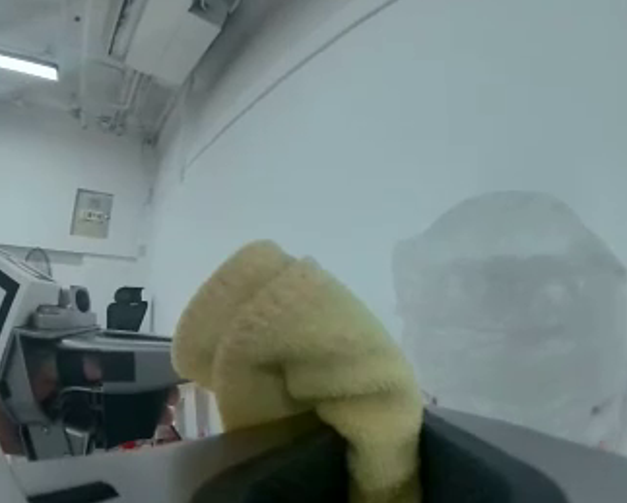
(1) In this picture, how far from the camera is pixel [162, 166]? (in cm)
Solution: 312.0
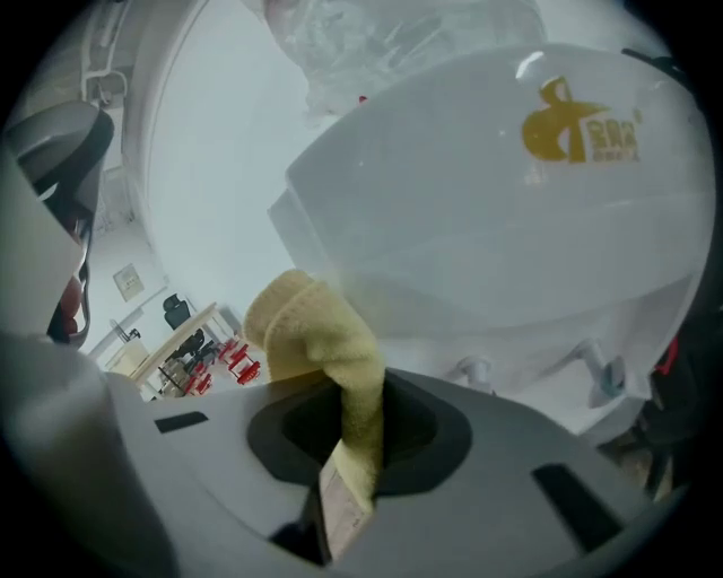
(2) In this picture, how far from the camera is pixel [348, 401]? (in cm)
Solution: 8.2
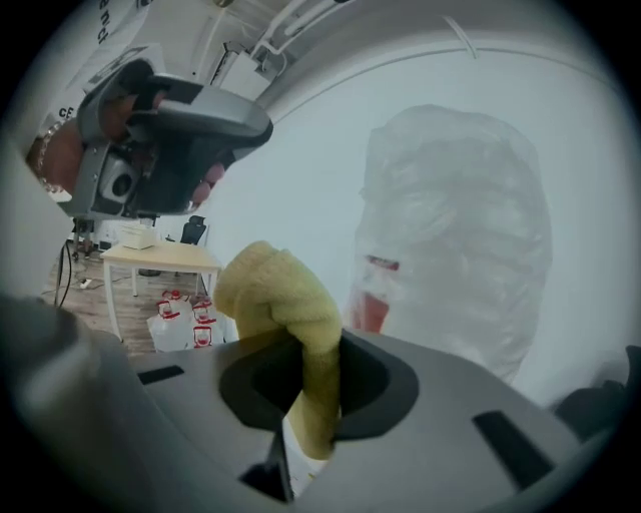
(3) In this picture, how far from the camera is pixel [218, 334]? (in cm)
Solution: 84.9
